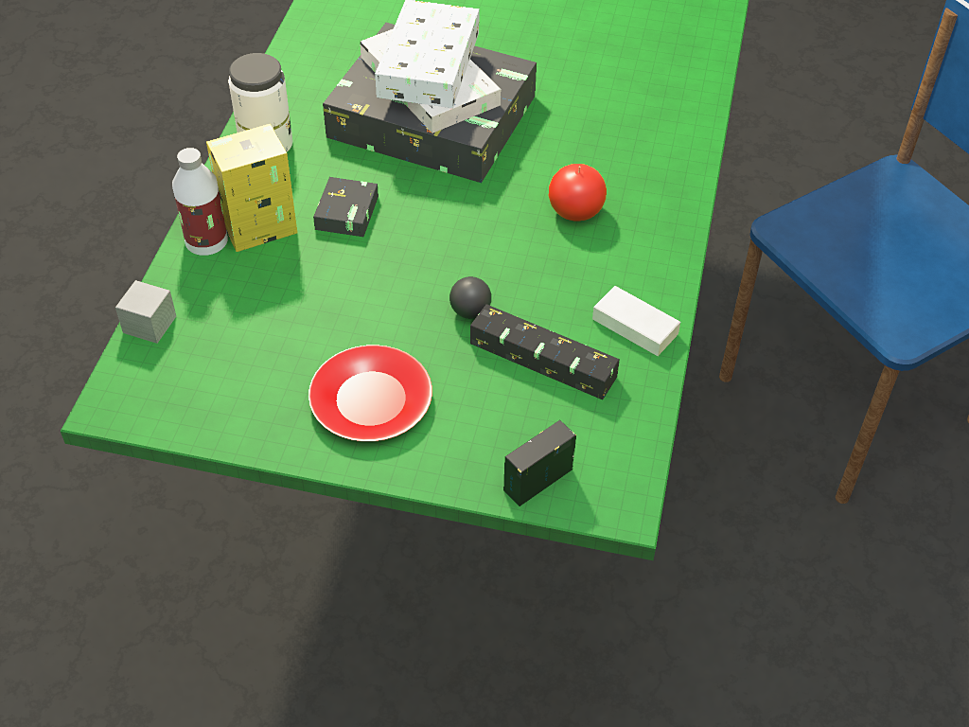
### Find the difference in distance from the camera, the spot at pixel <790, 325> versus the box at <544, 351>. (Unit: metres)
approx. 1.34 metres

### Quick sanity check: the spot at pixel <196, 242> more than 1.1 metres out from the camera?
yep

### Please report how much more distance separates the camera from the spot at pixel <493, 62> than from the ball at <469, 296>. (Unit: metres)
approx. 0.29 metres

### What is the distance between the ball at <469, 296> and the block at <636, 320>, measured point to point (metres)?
approx. 0.22 metres

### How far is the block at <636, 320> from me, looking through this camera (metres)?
approx. 1.77 metres

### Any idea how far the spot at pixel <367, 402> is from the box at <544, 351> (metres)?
approx. 0.24 metres

